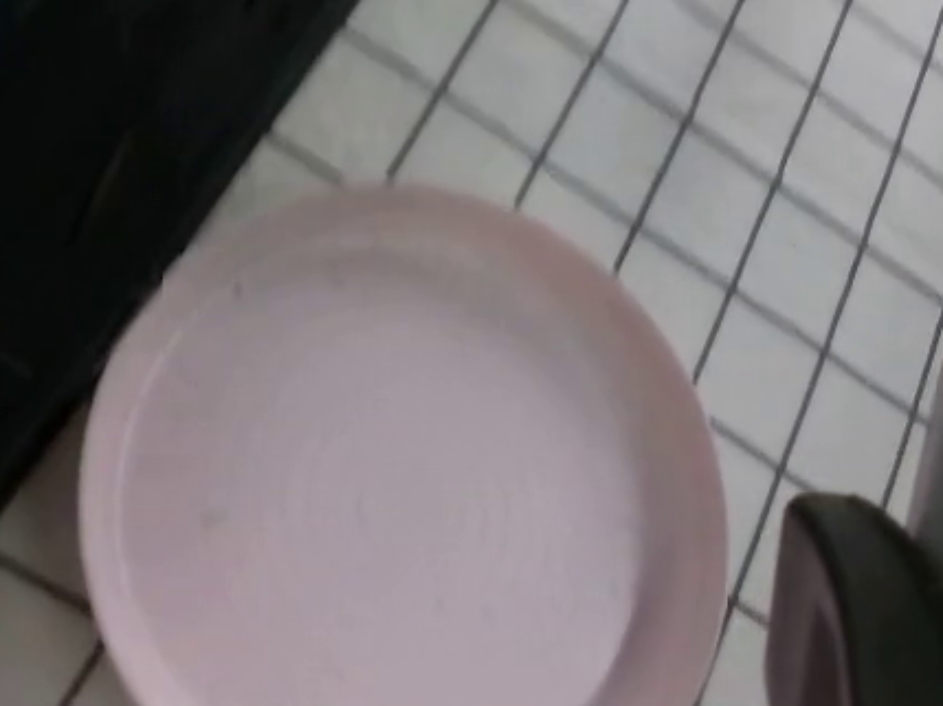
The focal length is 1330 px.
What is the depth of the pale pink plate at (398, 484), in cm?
39.3
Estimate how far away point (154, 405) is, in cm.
35.9
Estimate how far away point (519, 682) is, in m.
0.374
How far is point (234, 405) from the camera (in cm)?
36.9
